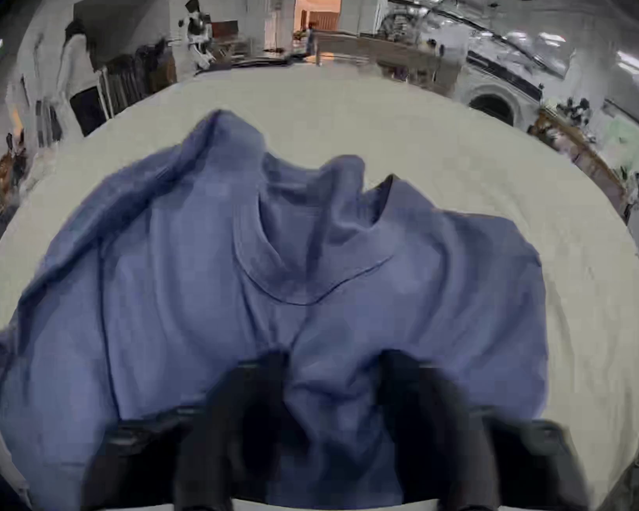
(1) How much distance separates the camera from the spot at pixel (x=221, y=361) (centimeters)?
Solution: around 13.1 cm
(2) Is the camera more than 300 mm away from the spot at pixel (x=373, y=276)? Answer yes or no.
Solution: no
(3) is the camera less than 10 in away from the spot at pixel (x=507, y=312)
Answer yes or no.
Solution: yes
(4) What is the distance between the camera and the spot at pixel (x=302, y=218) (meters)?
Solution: around 0.166 m
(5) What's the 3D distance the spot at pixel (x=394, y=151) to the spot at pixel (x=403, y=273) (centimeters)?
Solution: around 16.0 cm
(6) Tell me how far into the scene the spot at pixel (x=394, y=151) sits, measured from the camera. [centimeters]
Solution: around 23.2 cm
